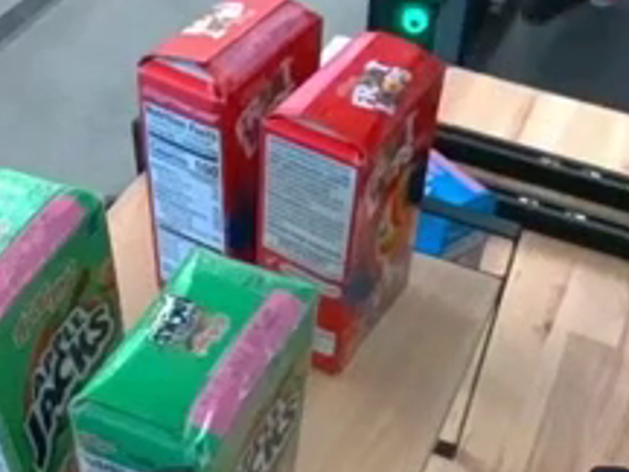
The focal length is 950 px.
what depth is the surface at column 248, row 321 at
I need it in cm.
It's roughly 26.5 cm from the lens.
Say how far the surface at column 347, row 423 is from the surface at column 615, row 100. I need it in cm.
approx 193.1 cm
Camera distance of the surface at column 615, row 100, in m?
The depth is 2.166 m.
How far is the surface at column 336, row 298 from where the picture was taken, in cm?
Around 37.8 cm.
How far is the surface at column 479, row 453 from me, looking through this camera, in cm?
Looks like 56.2 cm.
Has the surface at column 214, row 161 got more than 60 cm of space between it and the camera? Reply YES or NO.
NO
